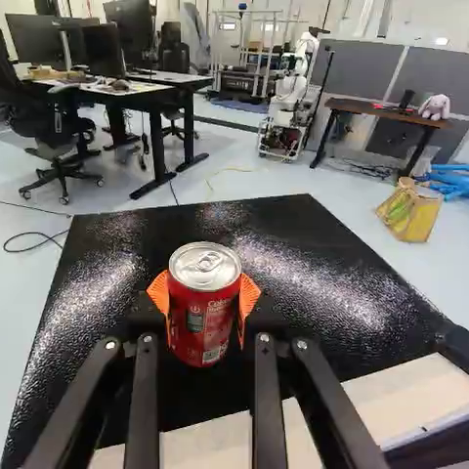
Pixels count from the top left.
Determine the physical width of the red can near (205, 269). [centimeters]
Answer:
3.6 cm
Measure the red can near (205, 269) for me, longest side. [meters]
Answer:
0.083 m
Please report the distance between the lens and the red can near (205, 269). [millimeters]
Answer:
134 mm
